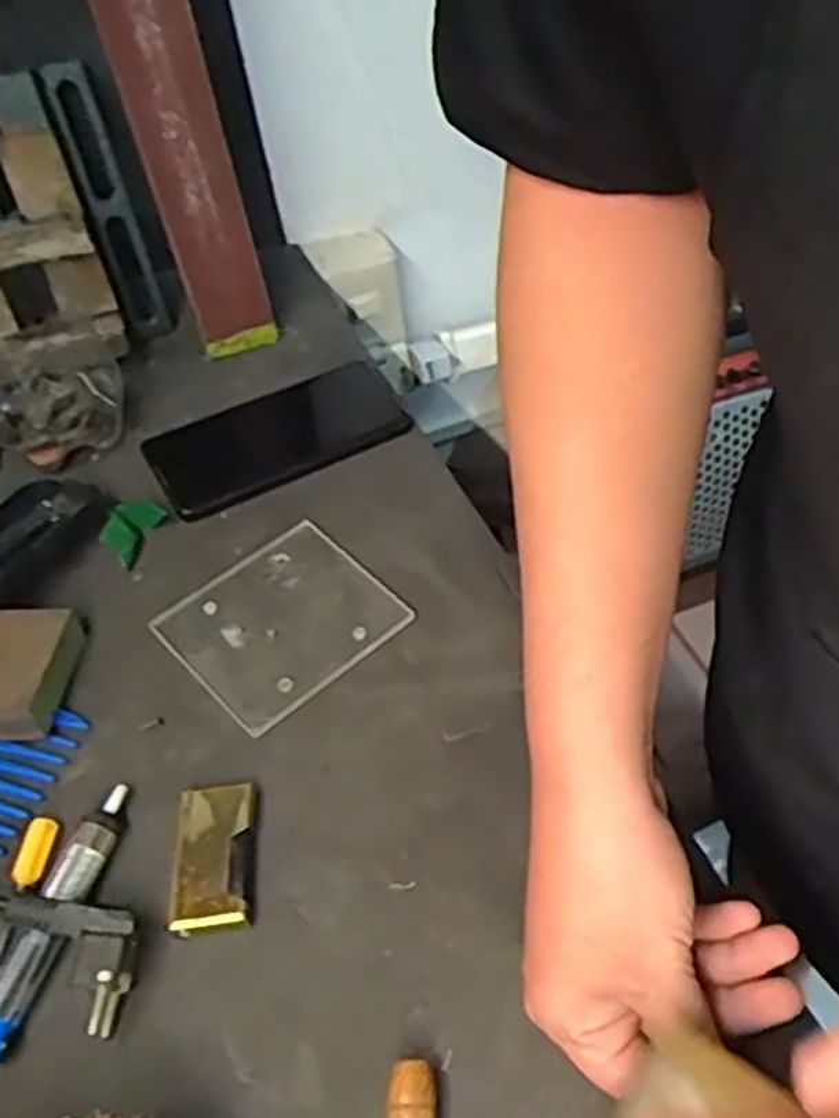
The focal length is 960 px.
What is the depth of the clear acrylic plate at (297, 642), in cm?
55.1
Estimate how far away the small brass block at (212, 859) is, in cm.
45.6
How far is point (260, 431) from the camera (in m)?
0.638
